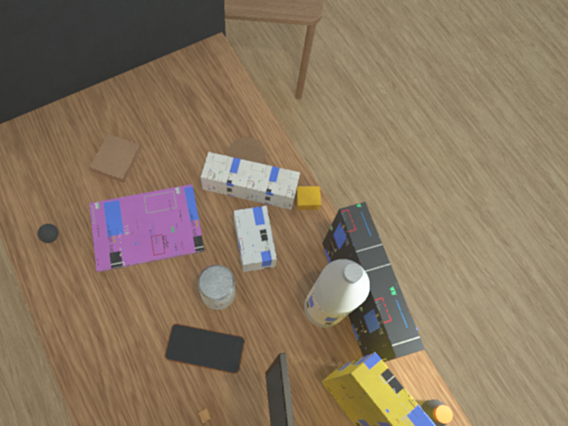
1. How far back from the lens is the ball at [48, 232]?
About 108.0 centimetres
2. From where this photo was taken, how far away is the point at [157, 215]?
About 114.7 centimetres
3. Which is nearer to us in this shot, the point at [199, 331] or the point at [232, 98]?
The point at [199, 331]
4. In this picture, how far from the camera is the point at [232, 164]?
About 114.2 centimetres
